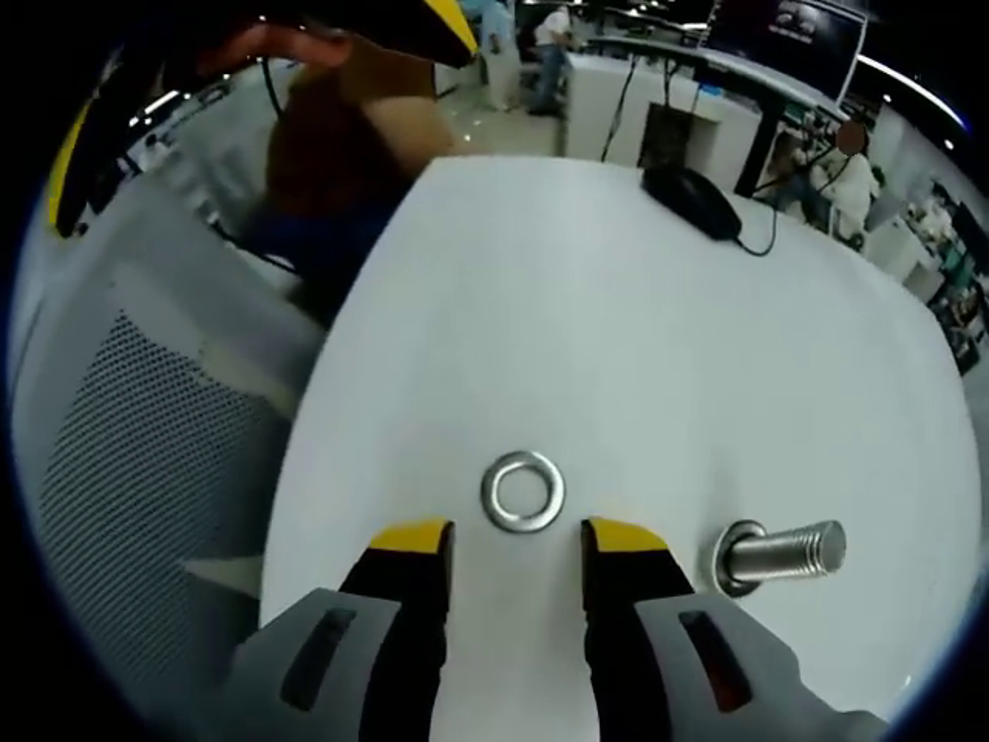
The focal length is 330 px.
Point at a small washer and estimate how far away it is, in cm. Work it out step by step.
Pixel: (523, 459)
Opposite edges: (481, 492), (564, 492)
Apparent span = 564 − 481 = 83 px
Real span ≈ 3.6 cm
Depth = focal length × real span ÷ apparent span = 330 × 3.6 ÷ 83 = 14.3 cm
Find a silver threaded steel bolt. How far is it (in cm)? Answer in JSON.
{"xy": [753, 557], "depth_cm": 8.7}
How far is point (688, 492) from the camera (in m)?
0.13
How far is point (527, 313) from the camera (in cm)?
18.5
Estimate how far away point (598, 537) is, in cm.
8.7
